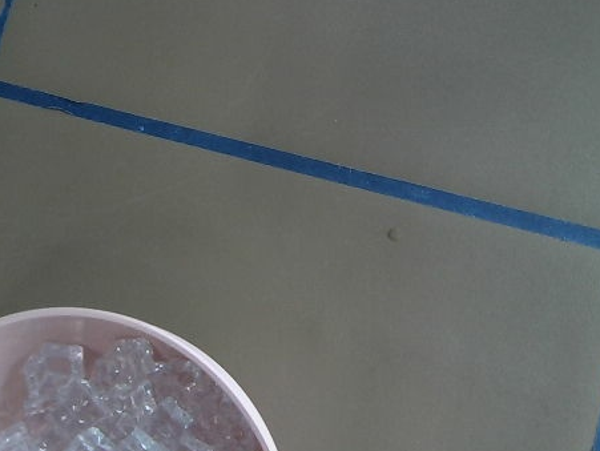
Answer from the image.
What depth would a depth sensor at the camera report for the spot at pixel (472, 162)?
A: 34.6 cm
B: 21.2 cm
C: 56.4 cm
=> A: 34.6 cm
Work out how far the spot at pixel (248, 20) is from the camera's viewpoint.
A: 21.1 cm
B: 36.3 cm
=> B: 36.3 cm
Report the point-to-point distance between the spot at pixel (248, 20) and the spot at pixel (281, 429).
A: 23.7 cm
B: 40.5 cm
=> A: 23.7 cm
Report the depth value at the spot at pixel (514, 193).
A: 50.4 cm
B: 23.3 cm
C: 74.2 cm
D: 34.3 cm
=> D: 34.3 cm
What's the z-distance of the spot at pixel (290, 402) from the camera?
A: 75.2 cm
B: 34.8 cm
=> B: 34.8 cm
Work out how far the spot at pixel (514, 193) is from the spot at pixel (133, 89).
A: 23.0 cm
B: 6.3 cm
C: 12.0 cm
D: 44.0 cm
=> A: 23.0 cm
